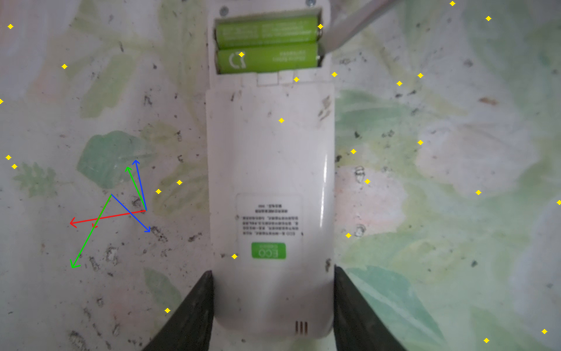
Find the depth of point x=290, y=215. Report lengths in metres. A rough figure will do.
It's about 0.08 m away.
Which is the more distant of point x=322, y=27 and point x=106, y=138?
Point x=106, y=138 is deeper.
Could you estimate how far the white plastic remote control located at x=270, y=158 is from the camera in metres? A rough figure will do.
Roughly 0.08 m from the viewpoint.
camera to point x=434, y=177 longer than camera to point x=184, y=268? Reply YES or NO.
NO
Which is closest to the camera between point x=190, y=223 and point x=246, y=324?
Going with point x=246, y=324.
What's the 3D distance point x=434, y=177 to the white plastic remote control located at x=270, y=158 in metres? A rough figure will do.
About 0.07 m.
